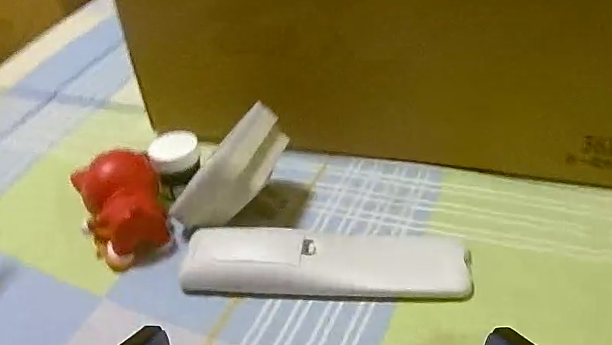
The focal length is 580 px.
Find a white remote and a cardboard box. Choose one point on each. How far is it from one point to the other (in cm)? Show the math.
White remote: at (227, 260), depth ~ 28.1 cm
Cardboard box: at (477, 28), depth ~ 28.2 cm
Gap in the image plane ~ 17.2 cm
Depth gap = 28.2 - 28.1 = 0.1 cm
Distance = sqrt(gap in the image plane**2 + depth gap**2) = sqrt(17.2**2 + 0.1**2) = 17.2 cm
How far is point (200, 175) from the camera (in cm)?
28.9
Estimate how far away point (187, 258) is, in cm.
28.8
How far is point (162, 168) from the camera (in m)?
0.336
